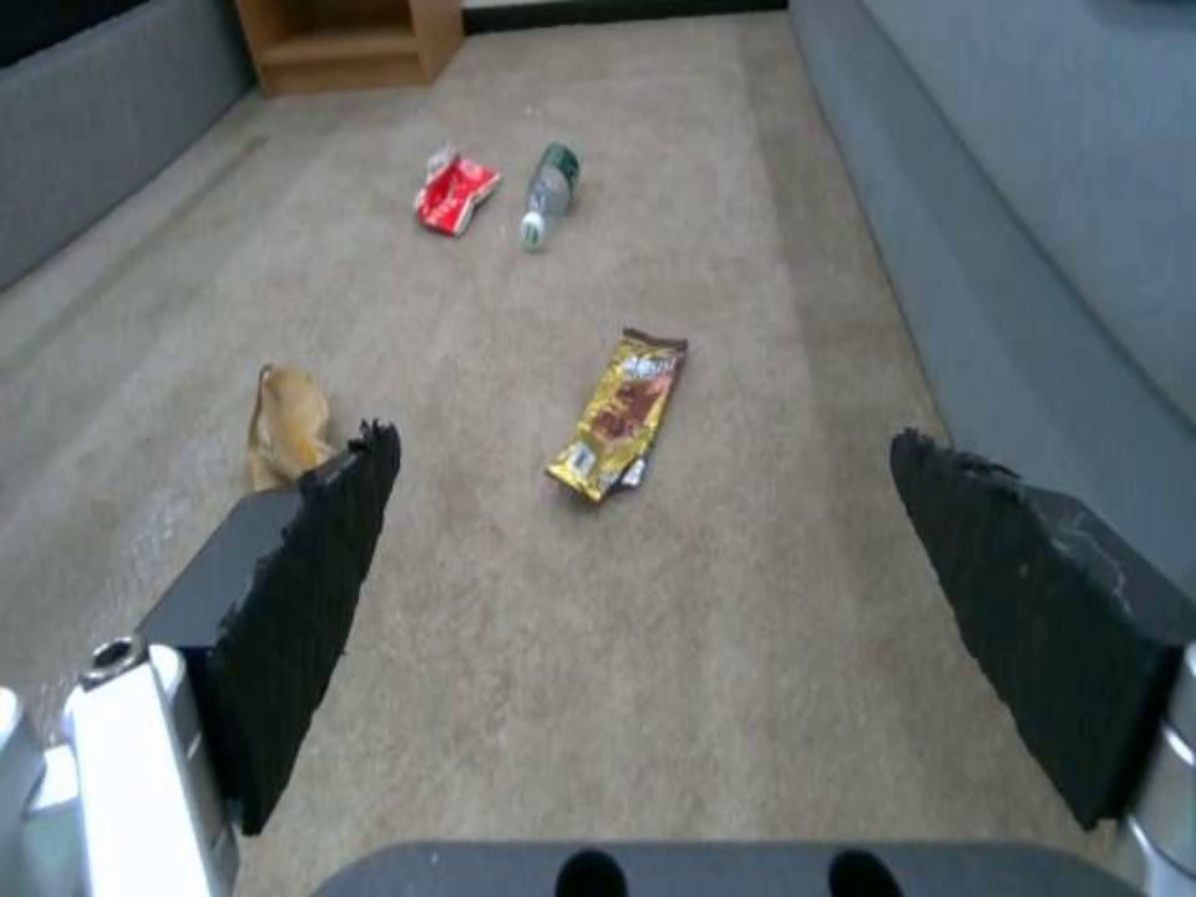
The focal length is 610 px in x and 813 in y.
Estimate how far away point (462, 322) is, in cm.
74.4
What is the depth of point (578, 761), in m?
0.405
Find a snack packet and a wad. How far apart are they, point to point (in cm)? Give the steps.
Snack packet: pixel (619, 412), depth ~ 60.4 cm
Wad: pixel (287, 420), depth ~ 57.4 cm
Gap in the image plane ~ 31.7 cm
Depth gap = 60.4 - 57.4 = 3.0 cm
Distance = sqrt(gap in the image plane**2 + depth gap**2) = sqrt(31.7**2 + 3.0**2) = 31.8 cm
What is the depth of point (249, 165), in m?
1.134
